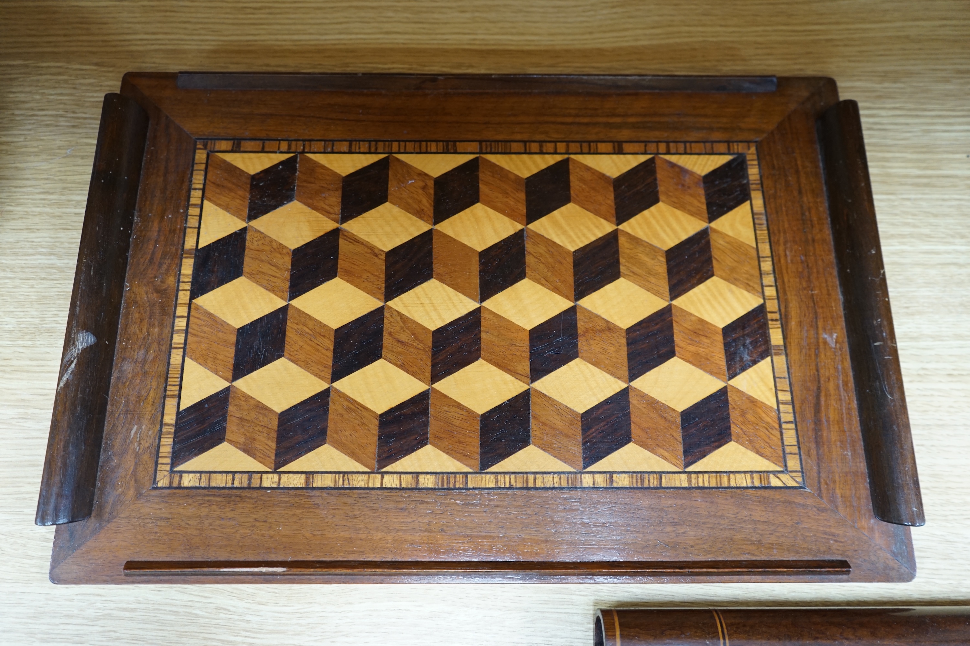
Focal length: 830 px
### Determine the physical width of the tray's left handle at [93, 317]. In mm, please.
25 mm

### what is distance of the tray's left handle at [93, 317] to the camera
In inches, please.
17.6 in

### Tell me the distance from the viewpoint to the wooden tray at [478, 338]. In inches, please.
18.3 in

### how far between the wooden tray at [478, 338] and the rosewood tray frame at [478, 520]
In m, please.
0.099 m

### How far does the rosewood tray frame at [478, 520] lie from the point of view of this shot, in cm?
43.9 cm

